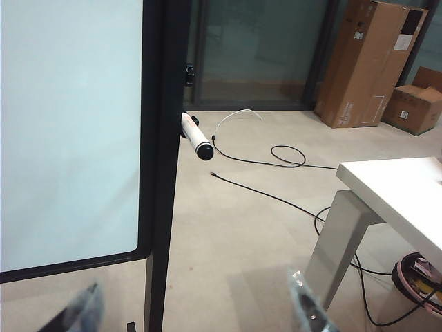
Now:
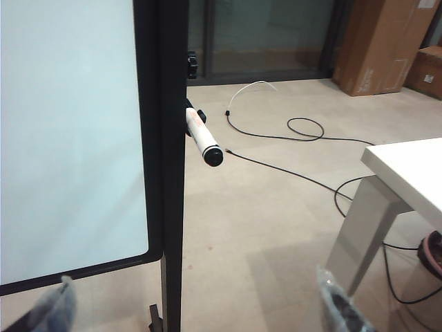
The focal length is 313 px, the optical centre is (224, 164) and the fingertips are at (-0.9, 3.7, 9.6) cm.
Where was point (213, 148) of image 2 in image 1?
[205, 144]
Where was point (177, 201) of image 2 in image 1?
[168, 201]
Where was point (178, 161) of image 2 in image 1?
[171, 161]
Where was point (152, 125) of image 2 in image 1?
[150, 126]
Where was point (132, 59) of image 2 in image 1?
[138, 60]
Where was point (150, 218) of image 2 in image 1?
[141, 215]
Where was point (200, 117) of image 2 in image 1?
[194, 121]
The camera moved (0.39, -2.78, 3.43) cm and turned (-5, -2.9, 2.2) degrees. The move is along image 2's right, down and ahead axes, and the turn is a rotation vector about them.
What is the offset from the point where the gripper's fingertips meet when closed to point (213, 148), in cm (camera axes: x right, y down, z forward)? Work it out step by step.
In image 1: (205, 144)
Lens distortion: small
With the camera's turn undone = (205, 144) rotated by (5, 2.9, -2.2) degrees = (219, 117)
Disparity in y = 117 − 148 = -31 px
Pixels from centre = 117 − 164 = -47 px
Depth = (focal length × move down − pixels from centre × move ahead) / disparity = (313 × (-2.78) − (-47) × 3.43) / (-31) = (-870.14 − (-161.21)) / (-31) = -708.93 / (-31) = 22.9 cm
Right of the camera = (x − centre x) × depth / focal length = (213 − 224) × 22.9 / 313 = -0.8 cm
Down from the camera = (y − centre y) × depth / focal length = (148 − 164) × 22.9 / 313 = -1.2 cm
Offset = (right, down, depth) − fingertips = (-0.8, -1.2, 22.9) − (-0.9, 3.7, 9.6) = (0.1, -4.9, 13.3) cm
Between the fingers? no
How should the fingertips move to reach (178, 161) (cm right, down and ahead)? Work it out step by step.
In image 1: (171, 161)
Lens distortion: small
With the camera's turn undone = (171, 161) rotated by (5, 2.9, -2.2) degrees = (186, 135)
Disparity in y = 135 − 161 = -26 px
Pixels from centre = 135 − 164 = -29 px
Depth = (focal length × move down − pixels from centre × move ahead) / disparity = (313 × (-2.78) − (-29) × 3.43) / (-26) = (-870.14 − (-99.47)) / (-26) = -770.67 / (-26) = 29.6 cm
Right of the camera = (x − centre x) × depth / focal length = (178 − 224) × 29.6 / 313 = -4.4 cm
Down from the camera = (y − centre y) × depth / focal length = (161 − 164) × 29.6 / 313 = -0.3 cm
Offset = (right, down, depth) − fingertips = (-4.4, -0.3, 29.6) − (-0.9, 3.7, 9.6) = (-3.5, -4.0, 20.0) cm
Between the fingers? no
